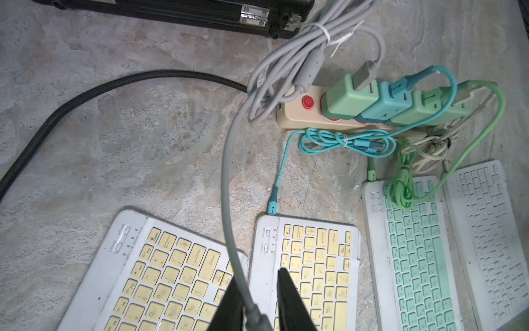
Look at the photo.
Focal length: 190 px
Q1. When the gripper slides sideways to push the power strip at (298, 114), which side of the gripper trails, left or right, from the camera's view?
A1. Left

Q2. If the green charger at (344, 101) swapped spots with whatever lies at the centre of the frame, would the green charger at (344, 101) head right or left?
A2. Left

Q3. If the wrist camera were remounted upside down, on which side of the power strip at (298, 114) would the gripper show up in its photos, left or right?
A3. Right

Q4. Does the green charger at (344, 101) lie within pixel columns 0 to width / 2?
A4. No

